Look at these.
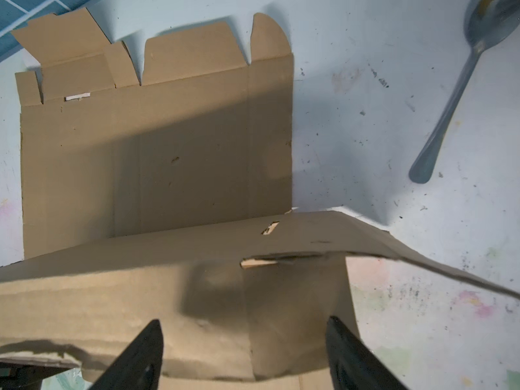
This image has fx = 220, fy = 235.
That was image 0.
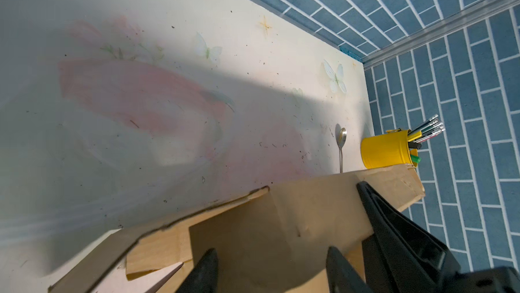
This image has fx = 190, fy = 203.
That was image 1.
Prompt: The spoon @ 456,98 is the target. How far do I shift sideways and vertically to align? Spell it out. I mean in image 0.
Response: Twenty centimetres to the right, then eight centimetres up

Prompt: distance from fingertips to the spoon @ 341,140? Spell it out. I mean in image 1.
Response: Forty-four centimetres

